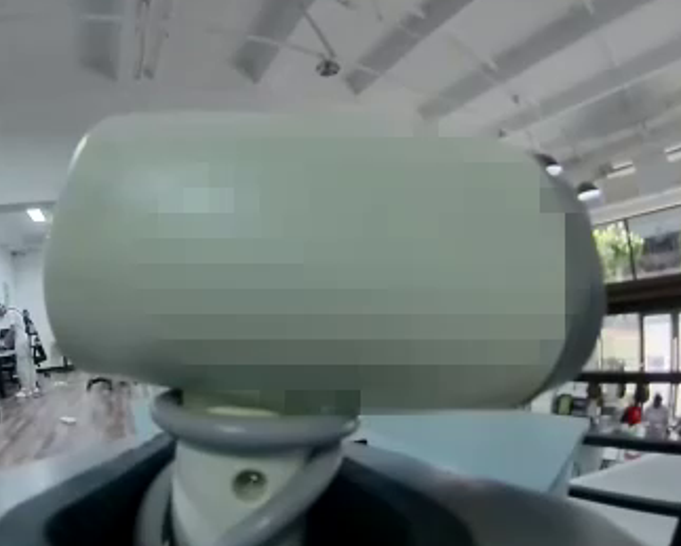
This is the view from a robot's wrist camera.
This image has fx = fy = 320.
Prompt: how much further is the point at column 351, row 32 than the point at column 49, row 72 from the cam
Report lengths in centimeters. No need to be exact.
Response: 128

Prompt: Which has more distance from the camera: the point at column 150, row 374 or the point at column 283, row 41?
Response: point at column 283, row 41

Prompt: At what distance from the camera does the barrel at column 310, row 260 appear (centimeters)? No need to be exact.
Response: 6

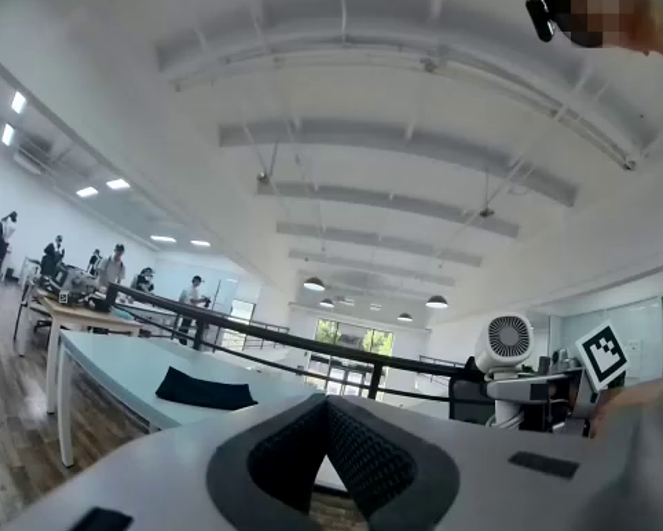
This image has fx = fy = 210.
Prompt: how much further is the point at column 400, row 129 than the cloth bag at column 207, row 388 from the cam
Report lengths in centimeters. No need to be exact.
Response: 196

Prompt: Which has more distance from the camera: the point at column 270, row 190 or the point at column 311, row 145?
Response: point at column 270, row 190

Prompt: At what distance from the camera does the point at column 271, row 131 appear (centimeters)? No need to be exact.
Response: 289

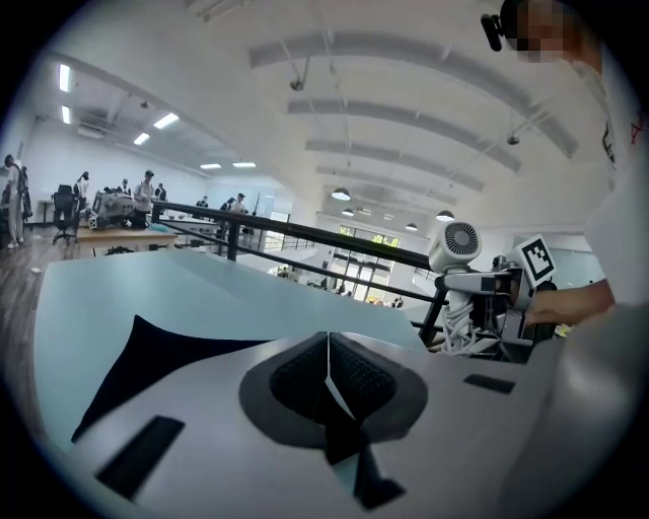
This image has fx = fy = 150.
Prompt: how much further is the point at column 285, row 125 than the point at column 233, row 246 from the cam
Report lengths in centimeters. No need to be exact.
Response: 206

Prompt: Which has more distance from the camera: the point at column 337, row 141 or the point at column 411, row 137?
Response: point at column 337, row 141

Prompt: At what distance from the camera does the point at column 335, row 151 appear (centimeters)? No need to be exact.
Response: 428

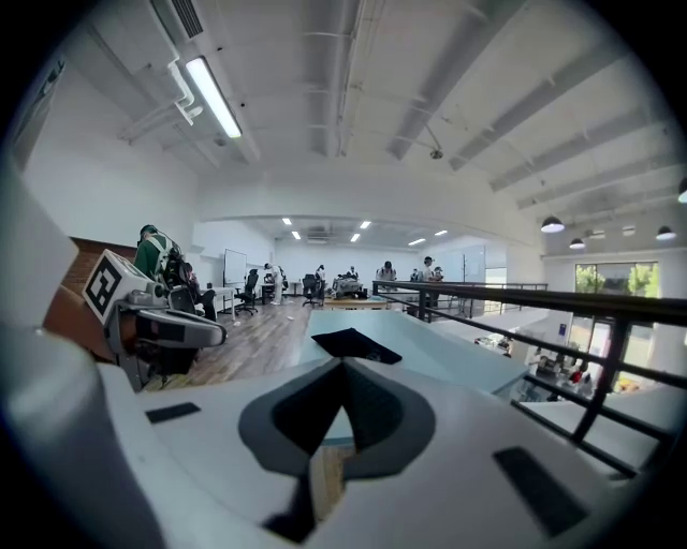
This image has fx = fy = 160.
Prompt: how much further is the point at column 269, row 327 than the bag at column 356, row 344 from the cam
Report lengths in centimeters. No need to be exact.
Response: 246

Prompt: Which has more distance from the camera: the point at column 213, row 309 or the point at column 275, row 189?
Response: point at column 275, row 189

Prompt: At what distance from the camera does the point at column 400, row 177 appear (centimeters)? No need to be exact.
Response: 300

